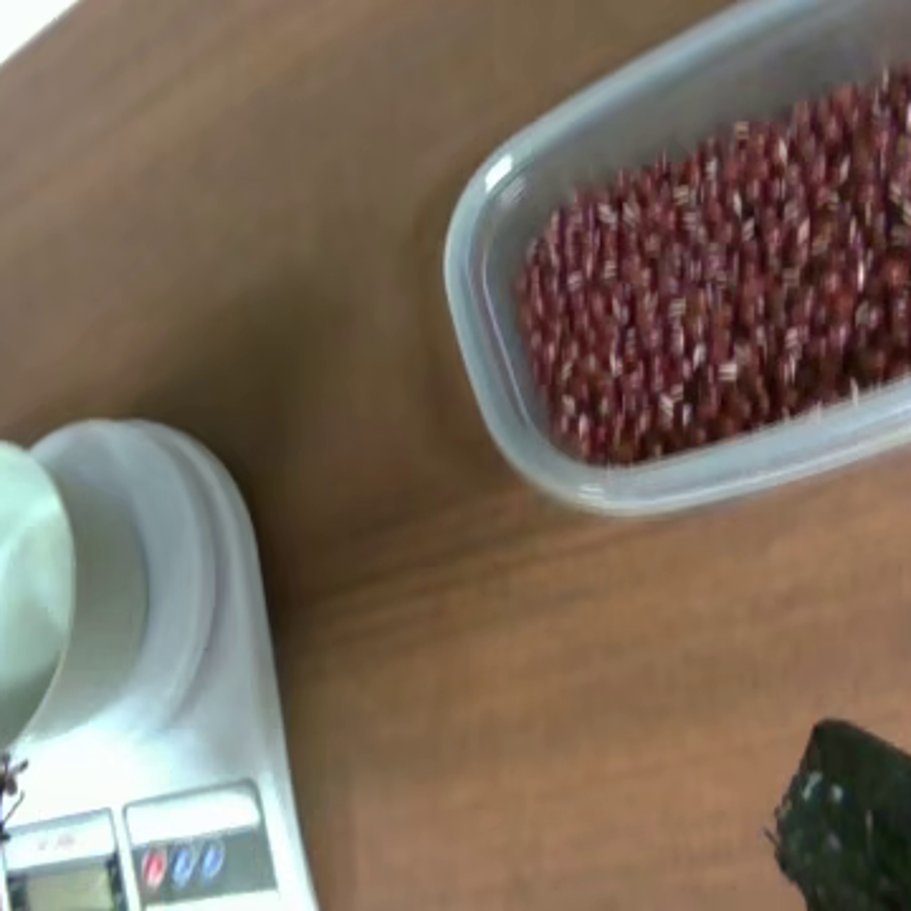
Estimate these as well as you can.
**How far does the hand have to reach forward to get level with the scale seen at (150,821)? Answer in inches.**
6.2 inches

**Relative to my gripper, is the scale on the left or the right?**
Left

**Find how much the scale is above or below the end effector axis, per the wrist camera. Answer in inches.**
7.5 inches down

